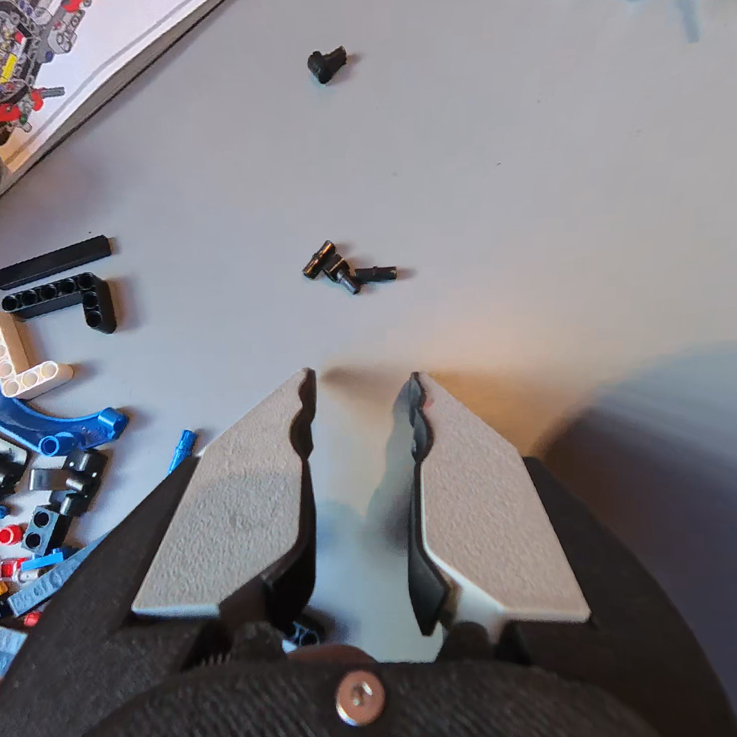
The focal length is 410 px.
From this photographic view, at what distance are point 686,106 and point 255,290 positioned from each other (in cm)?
18.3

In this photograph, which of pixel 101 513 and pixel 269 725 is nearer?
pixel 269 725

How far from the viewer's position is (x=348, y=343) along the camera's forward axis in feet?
0.528

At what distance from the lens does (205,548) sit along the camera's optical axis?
0.226ft

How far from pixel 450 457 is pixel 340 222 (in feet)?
0.379

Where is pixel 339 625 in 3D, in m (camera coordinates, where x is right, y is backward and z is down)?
(-0.011, -0.138, 0.095)

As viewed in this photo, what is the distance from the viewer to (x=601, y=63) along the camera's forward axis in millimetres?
179

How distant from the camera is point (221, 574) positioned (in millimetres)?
64

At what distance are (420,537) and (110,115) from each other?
0.217m

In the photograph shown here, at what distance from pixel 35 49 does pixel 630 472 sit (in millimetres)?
297

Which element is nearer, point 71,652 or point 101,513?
point 71,652

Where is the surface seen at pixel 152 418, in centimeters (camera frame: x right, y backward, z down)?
(-8.6, -15.8, 2.1)

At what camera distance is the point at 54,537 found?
0.472ft

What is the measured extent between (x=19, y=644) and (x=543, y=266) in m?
0.238

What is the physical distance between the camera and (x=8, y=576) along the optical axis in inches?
5.66

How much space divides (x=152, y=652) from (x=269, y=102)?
0.200 meters

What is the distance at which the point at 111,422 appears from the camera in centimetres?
15.1

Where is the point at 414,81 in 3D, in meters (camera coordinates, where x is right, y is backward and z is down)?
(0.018, -0.183, -0.116)

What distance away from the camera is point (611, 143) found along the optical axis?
172 mm

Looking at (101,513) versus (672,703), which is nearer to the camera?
(672,703)

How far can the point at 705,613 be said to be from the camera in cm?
13.3
